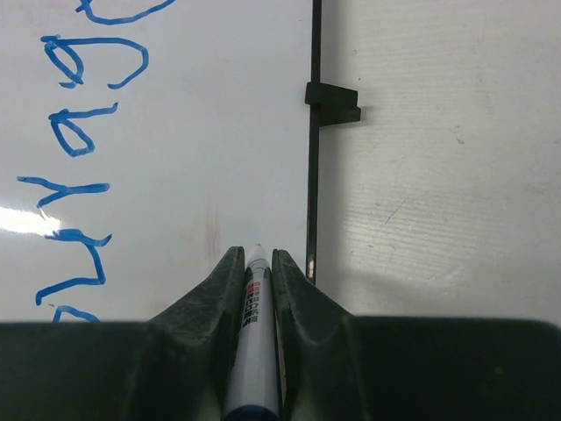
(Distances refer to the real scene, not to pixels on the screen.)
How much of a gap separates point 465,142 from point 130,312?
208 millimetres

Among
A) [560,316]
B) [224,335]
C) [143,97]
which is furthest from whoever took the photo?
[143,97]

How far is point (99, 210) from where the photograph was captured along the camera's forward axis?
0.21m

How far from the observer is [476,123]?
218 mm

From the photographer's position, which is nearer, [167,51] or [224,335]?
[224,335]

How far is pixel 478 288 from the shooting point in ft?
0.68

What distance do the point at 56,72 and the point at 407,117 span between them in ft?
0.69

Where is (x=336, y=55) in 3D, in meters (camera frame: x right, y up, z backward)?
(0.038, 0.105, -0.259)

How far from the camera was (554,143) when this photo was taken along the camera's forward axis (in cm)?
20.1

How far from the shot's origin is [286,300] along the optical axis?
92 mm

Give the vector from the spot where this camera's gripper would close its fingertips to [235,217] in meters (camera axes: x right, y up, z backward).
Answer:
(-0.017, 0.014, -0.066)

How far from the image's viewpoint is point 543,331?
0.03 m

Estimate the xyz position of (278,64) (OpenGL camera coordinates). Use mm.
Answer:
(-2, 88, -230)

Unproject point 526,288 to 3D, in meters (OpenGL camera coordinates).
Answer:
(0.125, -0.040, -0.197)

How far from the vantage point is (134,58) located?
0.22 metres

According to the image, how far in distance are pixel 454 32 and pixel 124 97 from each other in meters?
0.20

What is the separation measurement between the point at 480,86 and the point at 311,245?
0.433 ft

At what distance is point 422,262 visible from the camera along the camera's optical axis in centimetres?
22.0

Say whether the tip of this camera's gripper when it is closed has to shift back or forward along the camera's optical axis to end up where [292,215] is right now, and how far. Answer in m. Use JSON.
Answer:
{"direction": "forward", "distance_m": 0.070}

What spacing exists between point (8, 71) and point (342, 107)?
0.643 feet

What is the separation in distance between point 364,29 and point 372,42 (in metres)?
0.01

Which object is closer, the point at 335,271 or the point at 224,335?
the point at 224,335

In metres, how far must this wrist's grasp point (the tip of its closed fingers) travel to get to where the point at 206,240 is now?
0.07

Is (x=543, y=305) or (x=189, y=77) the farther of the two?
(x=189, y=77)

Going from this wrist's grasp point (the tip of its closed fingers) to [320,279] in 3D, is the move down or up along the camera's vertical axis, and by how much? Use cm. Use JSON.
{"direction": "down", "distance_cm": 2.5}

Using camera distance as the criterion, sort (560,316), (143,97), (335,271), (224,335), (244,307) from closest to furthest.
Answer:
1. (224,335)
2. (244,307)
3. (560,316)
4. (143,97)
5. (335,271)

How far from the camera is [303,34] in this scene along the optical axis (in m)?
0.23
